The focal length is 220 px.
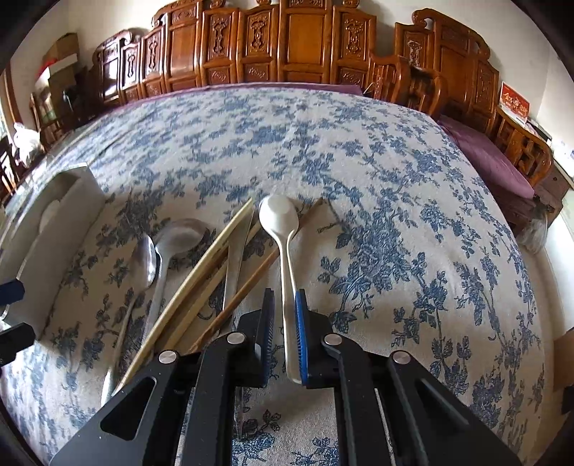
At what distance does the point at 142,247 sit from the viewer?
15.9 centimetres

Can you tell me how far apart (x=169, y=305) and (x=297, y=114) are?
34.0 centimetres

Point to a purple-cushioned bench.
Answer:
(495, 161)

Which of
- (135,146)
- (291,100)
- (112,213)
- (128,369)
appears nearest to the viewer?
(128,369)

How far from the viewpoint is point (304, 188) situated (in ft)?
0.675

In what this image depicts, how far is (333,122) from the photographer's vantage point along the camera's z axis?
0.310 m

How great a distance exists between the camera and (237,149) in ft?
0.827

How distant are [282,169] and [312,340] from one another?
0.609 ft

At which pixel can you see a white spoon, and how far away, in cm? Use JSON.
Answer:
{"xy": [280, 215], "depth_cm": 16.4}

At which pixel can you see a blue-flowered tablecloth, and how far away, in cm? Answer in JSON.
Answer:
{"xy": [359, 151], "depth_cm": 25.4}

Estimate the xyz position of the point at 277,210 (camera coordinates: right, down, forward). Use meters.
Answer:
(-0.007, -0.024, 0.167)

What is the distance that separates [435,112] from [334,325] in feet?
2.216

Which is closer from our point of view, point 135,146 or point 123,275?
point 123,275

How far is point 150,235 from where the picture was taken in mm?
171

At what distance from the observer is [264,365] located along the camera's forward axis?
7.0cm

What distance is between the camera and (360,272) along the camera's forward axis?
151 millimetres

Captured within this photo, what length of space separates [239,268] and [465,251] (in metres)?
0.206

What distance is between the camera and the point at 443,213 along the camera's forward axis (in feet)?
0.626

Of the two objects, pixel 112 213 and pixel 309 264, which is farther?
pixel 112 213

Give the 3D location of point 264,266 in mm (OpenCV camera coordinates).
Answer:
(-15, 17, 152)
